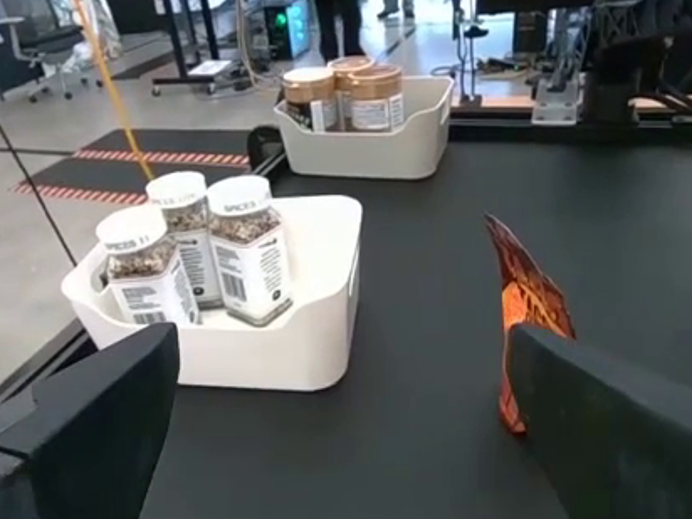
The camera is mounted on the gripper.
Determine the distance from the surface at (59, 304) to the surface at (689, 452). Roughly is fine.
About 221 centimeters, straight-line.

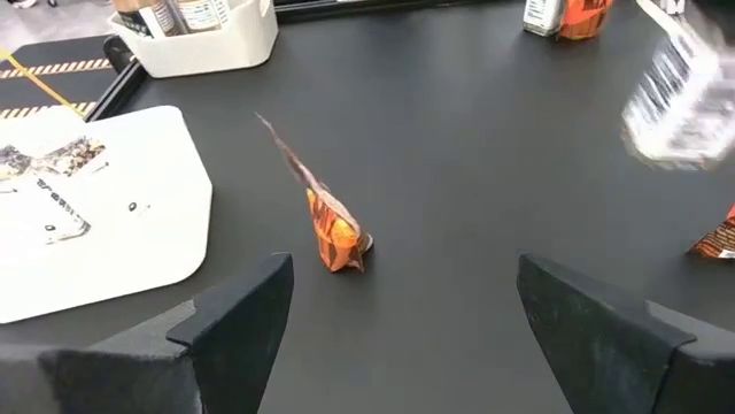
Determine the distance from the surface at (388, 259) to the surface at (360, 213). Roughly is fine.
About 5 centimeters, straight-line.

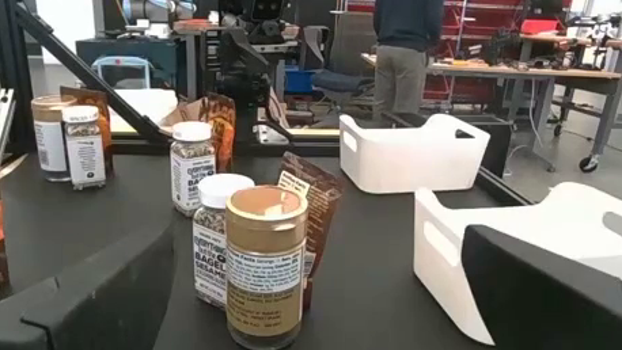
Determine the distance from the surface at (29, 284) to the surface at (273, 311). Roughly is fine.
About 24 centimeters, straight-line.

